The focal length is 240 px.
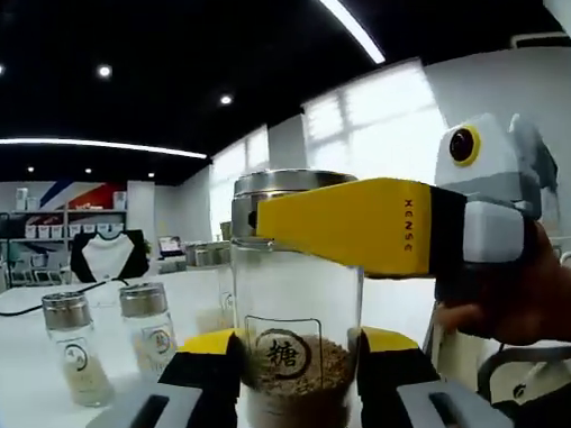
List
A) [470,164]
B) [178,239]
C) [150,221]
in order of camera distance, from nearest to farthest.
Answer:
[470,164] < [178,239] < [150,221]

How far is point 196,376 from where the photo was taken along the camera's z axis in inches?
2.56

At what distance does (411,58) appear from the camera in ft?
6.467

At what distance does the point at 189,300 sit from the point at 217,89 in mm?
3054

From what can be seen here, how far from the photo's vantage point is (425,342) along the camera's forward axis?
17.2 centimetres

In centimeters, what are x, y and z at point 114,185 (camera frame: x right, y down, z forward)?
(-372.5, -66.0, 412.3)

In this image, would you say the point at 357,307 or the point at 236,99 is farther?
the point at 236,99

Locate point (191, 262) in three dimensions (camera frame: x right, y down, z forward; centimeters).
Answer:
(-9.2, 4.6, 21.4)

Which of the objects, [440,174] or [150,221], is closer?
[440,174]

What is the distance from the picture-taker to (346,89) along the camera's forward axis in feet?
8.311

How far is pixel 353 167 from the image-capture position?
248.6 centimetres

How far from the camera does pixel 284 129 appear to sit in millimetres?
3145

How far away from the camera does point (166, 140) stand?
12.892ft

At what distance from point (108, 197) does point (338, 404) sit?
5458 millimetres

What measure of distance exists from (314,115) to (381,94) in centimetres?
91.9

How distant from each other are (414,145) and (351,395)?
8.032ft

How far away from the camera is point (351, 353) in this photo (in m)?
0.078

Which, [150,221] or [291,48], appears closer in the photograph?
[291,48]

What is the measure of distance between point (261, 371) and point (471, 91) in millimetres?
2698

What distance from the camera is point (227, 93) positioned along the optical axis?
2.922 metres

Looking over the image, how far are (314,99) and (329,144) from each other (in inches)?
28.70

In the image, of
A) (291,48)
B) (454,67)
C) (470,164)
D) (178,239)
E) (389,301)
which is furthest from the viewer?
(178,239)

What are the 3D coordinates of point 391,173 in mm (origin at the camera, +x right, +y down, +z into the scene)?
(1067, -422, 2199)
